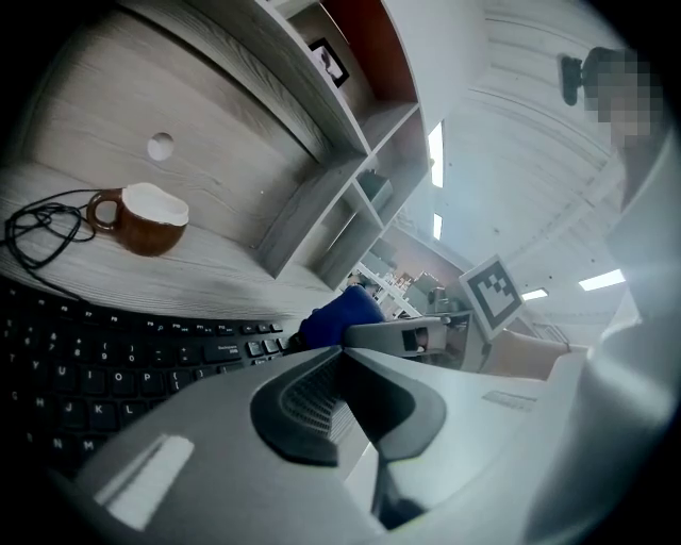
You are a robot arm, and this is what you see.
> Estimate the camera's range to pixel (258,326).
16.2 cm
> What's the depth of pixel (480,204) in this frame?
217.8 cm
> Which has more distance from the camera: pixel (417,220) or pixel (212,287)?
Pixel (417,220)
